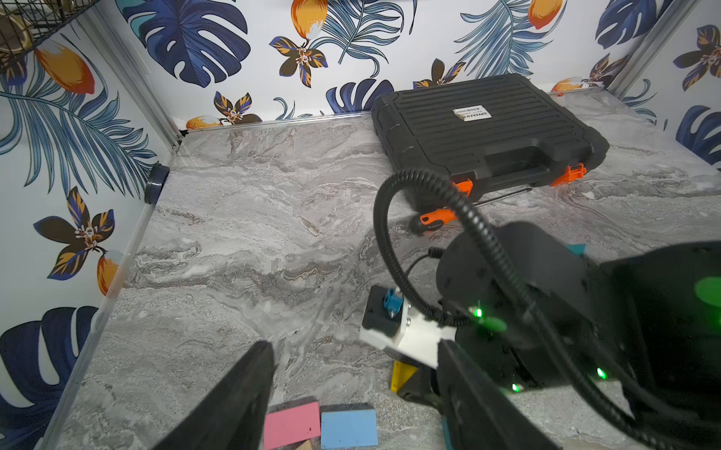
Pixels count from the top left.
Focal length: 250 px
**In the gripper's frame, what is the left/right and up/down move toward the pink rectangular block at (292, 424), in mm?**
Move 69 millimeters left and 232 millimeters down.

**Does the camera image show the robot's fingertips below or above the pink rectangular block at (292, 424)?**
In the camera image, the robot's fingertips are above the pink rectangular block at (292, 424).

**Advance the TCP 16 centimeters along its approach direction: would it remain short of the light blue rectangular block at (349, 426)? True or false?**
false

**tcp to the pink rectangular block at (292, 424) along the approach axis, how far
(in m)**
0.087 meters along the approach axis.

